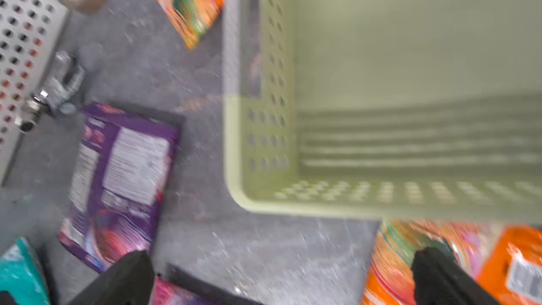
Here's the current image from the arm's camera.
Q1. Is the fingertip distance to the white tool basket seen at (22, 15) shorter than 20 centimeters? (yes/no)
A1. no

